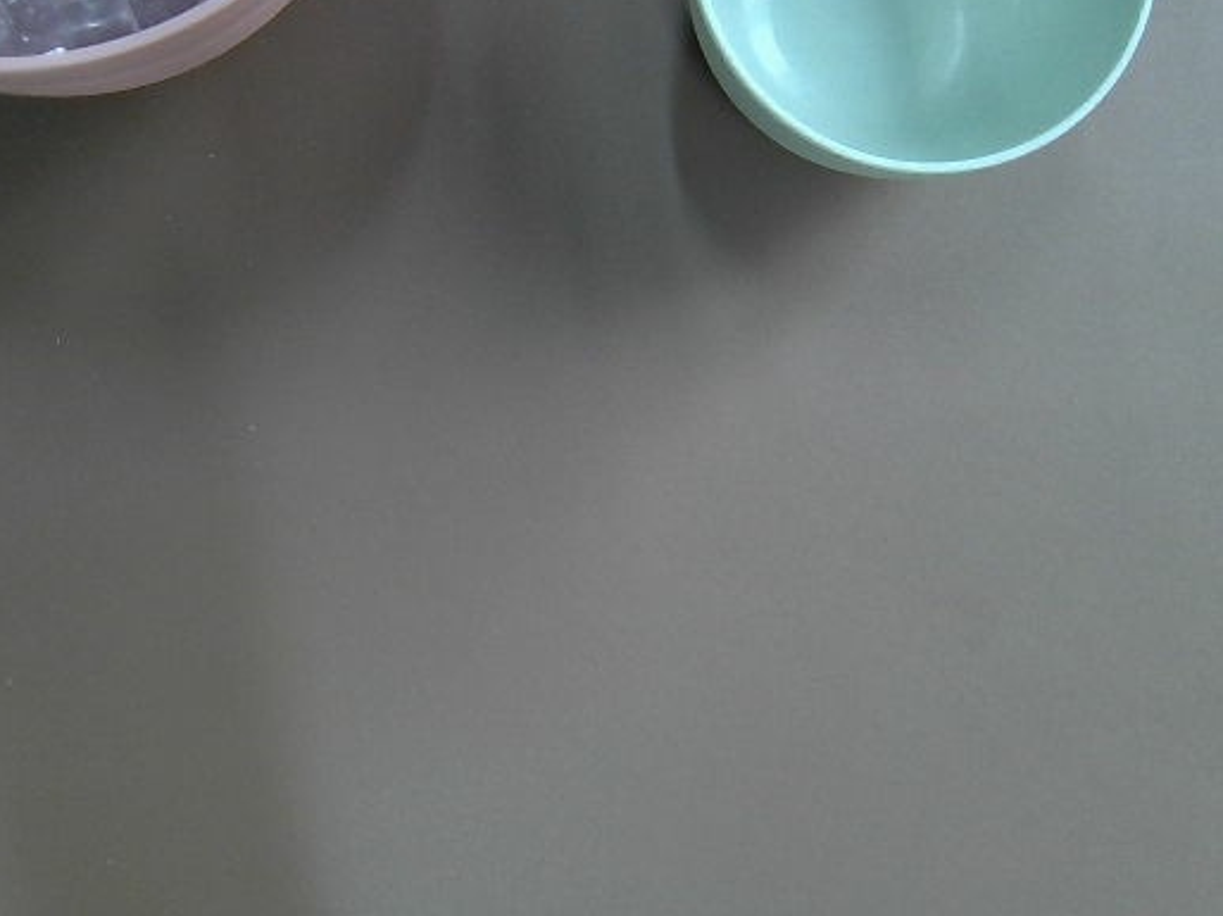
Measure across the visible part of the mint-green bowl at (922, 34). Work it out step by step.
Actual span ≈ 12.4 cm
Edge pixels: (695, 33), (1143, 33)
Span in the image = 1143 - 695 = 448 px
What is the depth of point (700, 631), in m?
0.36
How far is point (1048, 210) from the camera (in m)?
0.36
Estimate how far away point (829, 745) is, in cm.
35.9
